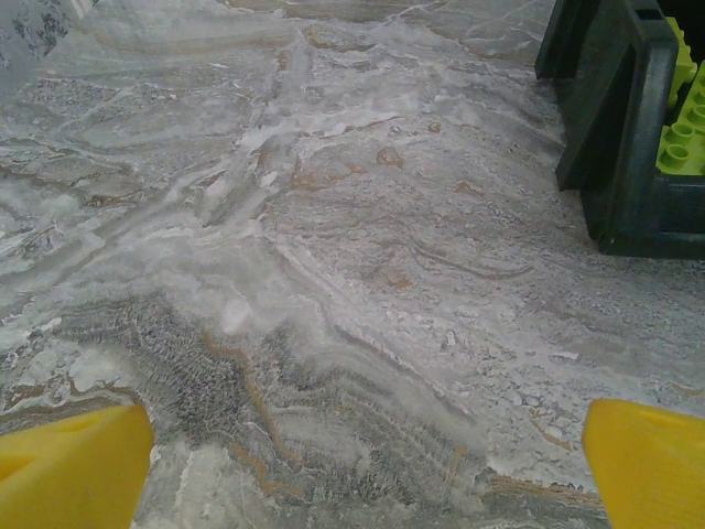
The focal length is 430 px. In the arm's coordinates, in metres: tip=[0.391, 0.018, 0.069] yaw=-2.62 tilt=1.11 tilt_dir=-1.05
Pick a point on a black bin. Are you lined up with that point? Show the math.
Black bin: pixel (622, 143)
Spot straight below the gripper: (365, 480)
Error right in the picture ≈ 0.086 m
Error up in the picture ≈ 0.090 m
Picture right, in the arm's axes = (cos(yaw), sin(yaw)) = (cos(-2.62), sin(-2.62)) = (-0.867, -0.498)
Picture up, in the arm's axes = (-sin(yaw), cos(yaw)) = (0.498, -0.867)
Move = error right * picture right + error up * picture up = 0.086 * (-0.867, -0.498) + 0.090 * (0.498, -0.867) = (-0.030, -0.121) m
New position = tip + move = (0.391, 0.018) + (-0.030, -0.121) = (0.361, -0.103) m
Length of the move = sqrt((-0.030)^2 + (-0.121)^2) = 0.125 m
Lined up (within 0.02 m)? 0.125 >= 0.02, so no
